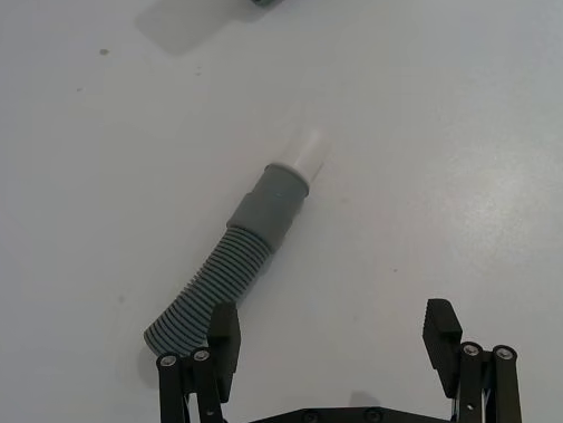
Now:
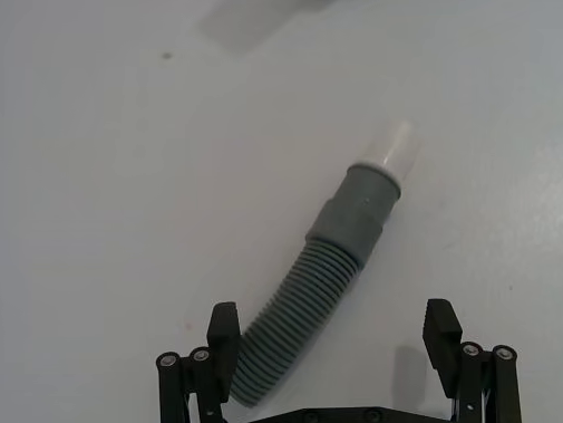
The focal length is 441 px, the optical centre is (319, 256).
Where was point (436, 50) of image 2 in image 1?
[366, 61]
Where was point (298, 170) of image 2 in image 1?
[230, 162]
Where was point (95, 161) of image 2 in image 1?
[37, 138]
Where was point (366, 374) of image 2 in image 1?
[274, 343]
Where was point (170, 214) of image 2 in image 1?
[108, 195]
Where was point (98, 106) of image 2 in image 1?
[42, 84]
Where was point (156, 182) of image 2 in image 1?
[97, 163]
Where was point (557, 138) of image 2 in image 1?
[459, 151]
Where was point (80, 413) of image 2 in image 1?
[16, 369]
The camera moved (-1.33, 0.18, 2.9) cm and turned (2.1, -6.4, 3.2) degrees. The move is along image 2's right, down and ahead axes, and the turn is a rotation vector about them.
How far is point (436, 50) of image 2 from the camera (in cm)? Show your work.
Match in image 1: (366, 61)
Lens distortion: small
With the camera's turn undone = (366, 61) rotated by (-2.1, 6.4, -3.2) degrees = (405, 73)
Shift in x = 405 − 436 = -31 px
Pixels from centre = 405 − 319 = 86 px
Depth = (focal length × move right − pixels from centre × move ahead) / shift = (441 × (-1.33) − 86 × 2.9) / (-31) = (-586.53 − 249.4) / (-31) = -835.93 / (-31) = 27.0 cm
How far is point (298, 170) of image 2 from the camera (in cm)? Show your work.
Match in image 1: (230, 162)
Lens distortion: small
With the camera's turn undone = (230, 162) rotated by (-2.1, 6.4, -3.2) degrees = (276, 184)
Shift in x = 276 − 298 = -22 px
Pixels from centre = 276 − 319 = -43 px
Depth = (focal length × move right − pixels from centre × move ahead) / shift = (441 × (-1.33) − (-43) × 2.9) / (-22) = (-586.53 − (-124.7)) / (-22) = -461.83 / (-22) = 21.0 cm
